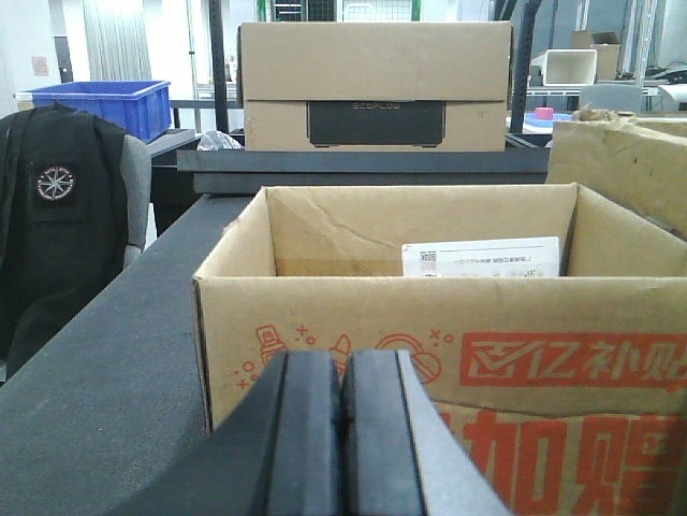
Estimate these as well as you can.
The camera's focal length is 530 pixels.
* **the black jacket at (60, 216) z distance from camera (cm):** 112
* **longest extent of the black label at (376, 126) (cm):** 25
* **the black label at (376, 126) aperture needed (cm):** 8
* **the black jacket at (60, 216) distance from the black label at (376, 126) (cm):** 68
